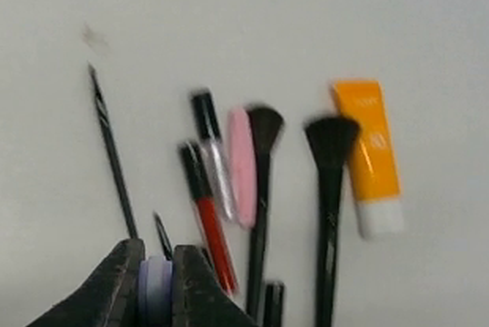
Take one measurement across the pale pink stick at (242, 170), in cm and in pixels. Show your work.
Real span ≈ 8.1 cm
Edges: (236, 107), (248, 227)
Span in the image = √((248 - 236)² + (227 - 107)²) = 121 px
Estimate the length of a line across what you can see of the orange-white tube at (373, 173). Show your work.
Real span ≈ 11.4 cm
Edges: (354, 80), (385, 233)
Span in the image = √((385 - 354)² + (233 - 80)²) = 156 px
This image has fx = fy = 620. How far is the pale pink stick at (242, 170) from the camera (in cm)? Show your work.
Distance = focal length · real span / span in the image = 620 · 8.1 / 121 = 41.5 cm
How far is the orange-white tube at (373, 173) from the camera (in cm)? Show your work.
Distance = focal length · real span / span in the image = 620 · 11.4 / 156 = 45.3 cm
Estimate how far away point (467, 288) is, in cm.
49.2
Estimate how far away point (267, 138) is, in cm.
41.8
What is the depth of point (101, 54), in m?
0.386
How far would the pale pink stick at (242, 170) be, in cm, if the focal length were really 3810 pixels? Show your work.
Distance = focal length · real span / span in the image = 3810 · 8.1 / 121 = 255.0 cm
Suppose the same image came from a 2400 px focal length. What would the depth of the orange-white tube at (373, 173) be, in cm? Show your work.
Distance = focal length · real span / span in the image = 2400 · 11.4 / 156 = 175.4 cm
